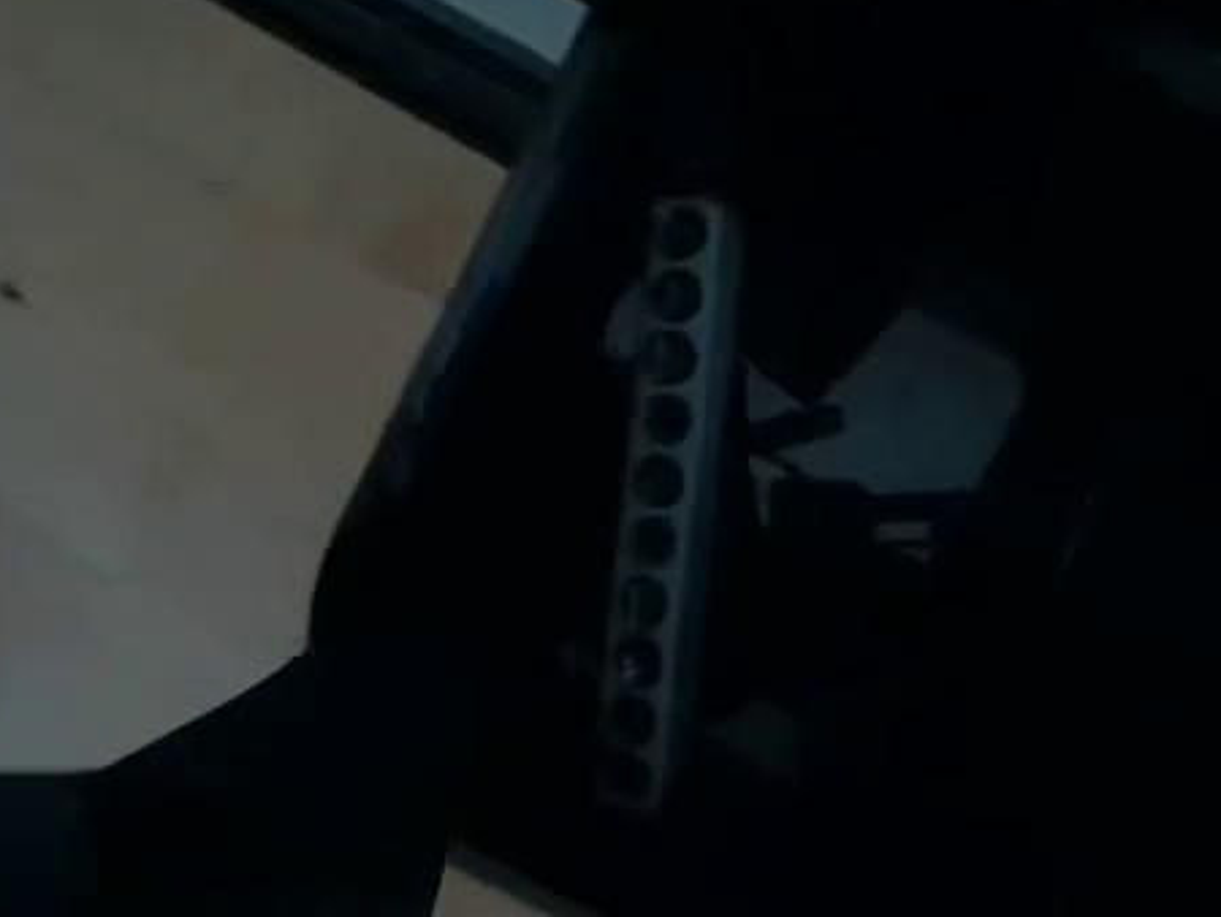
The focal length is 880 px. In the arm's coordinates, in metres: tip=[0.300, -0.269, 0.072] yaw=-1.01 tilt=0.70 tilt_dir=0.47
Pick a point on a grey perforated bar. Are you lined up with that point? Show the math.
Grey perforated bar: pixel (660, 484)
Where the gripper would land if lowered vertically: (666, 581)
Offset right in the image ~ -0.002 m
Offset up in the image ~ 0.010 m
Image right, in the arm's axes = (cos(yaw), sin(yaw)) = (cos(-1.01), sin(-1.01)) = (0.532, -0.847)
Image up, in the arm's axes = (-sin(yaw), cos(yaw)) = (0.847, 0.532)
Move = offset right * image right + offset up * image up = -0.002 * (0.532, -0.847) + 0.010 * (0.847, 0.532) = (0.007, 0.007) m
Goal = tip + move = (0.300, -0.269) + (0.007, 0.007) = (0.307, -0.262) m
Distance to move = sqrt(0.007**2 + 0.007**2) = 0.010 m
Lined up (within 0.02 m)? 0.010 < 0.02, so yes
